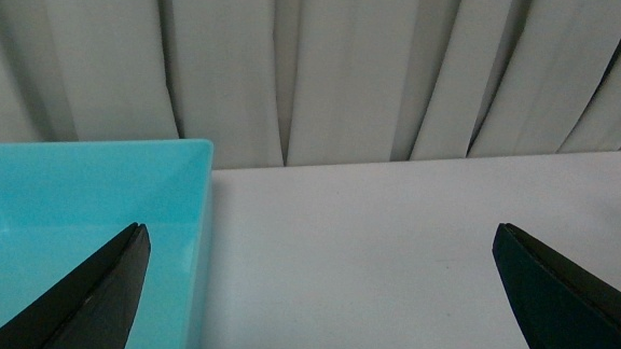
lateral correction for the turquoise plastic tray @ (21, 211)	Left
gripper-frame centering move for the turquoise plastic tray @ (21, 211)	Left by 10.7 inches, down by 8.7 inches
